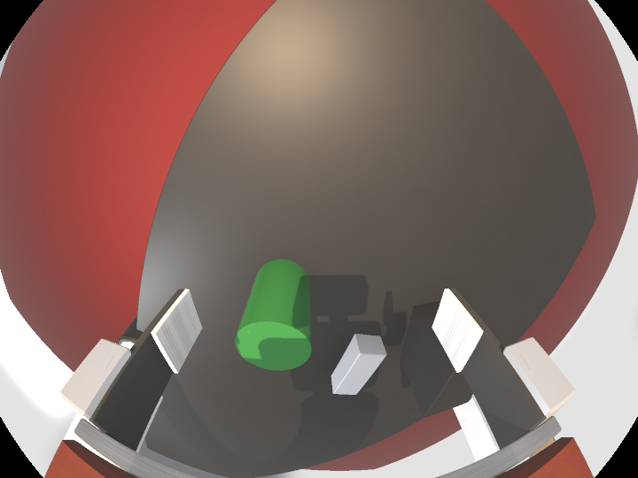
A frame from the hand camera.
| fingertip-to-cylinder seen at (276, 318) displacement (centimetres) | 2.3 left / 3.1 down / 3.4 forward |
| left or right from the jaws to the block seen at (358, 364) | right |
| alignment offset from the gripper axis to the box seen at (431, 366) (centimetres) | 10.4 right / 11.5 down |
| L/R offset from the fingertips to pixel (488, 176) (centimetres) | 16.3 right |
